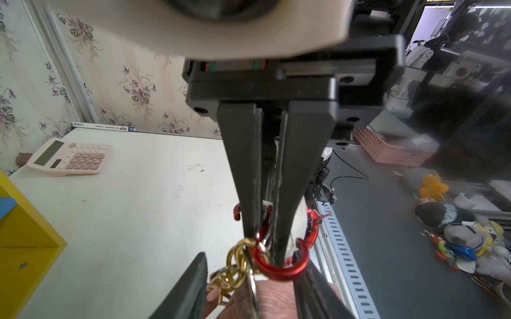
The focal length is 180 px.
> sideways offset the red metal carabiner @ (279, 276) vs gripper
Answer in a sentence.
I'd say 10mm to the right.
